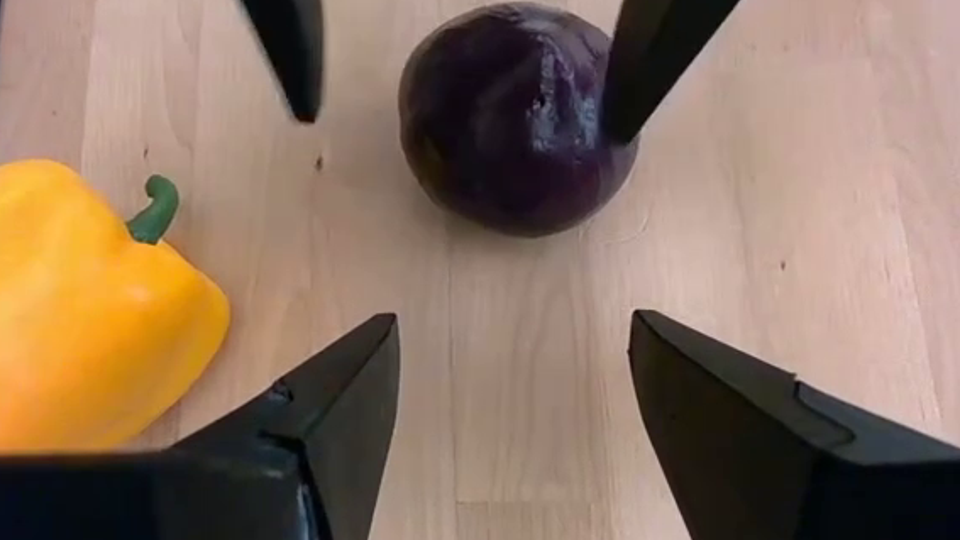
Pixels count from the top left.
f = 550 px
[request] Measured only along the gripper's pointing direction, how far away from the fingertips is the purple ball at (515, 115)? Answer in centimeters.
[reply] 4.2 cm along the approach axis.
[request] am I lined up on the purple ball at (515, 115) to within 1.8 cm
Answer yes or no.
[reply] no
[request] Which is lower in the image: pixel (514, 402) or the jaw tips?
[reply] In the image, pixel (514, 402) appears lower than the jaw tips.
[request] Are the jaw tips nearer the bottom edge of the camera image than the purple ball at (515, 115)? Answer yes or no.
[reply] Yes.
